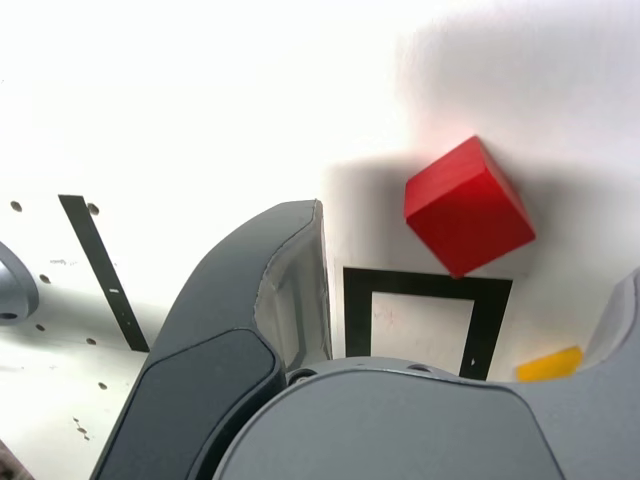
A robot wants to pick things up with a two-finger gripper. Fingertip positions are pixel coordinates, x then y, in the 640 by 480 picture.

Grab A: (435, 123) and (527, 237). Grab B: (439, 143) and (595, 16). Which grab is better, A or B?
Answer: A

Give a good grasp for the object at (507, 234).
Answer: [[410, 234], [530, 160]]

